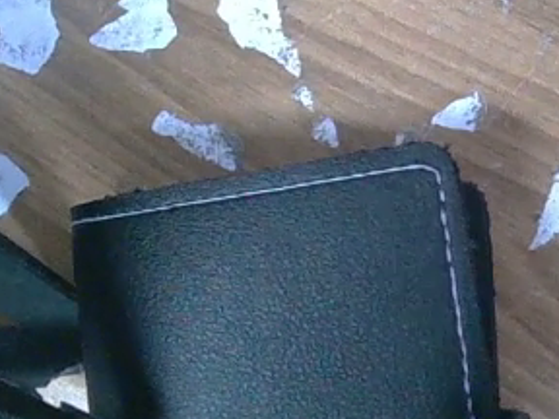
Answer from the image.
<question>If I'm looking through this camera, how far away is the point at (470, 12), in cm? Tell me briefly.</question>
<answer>From the viewpoint of this photo, the point at (470, 12) is 13 cm away.</answer>
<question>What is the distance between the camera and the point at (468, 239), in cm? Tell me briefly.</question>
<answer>The range from the camera to the point at (468, 239) is 12 cm.</answer>
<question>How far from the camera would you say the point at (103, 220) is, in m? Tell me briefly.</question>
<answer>The distance between the lens and the point at (103, 220) is 0.13 m.</answer>
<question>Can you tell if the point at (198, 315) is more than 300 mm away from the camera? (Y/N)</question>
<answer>N</answer>
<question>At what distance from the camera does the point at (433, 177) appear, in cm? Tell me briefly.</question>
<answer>The camera sees the point at (433, 177) at a depth of 12 cm.</answer>
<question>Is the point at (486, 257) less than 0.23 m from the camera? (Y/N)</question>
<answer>Y</answer>
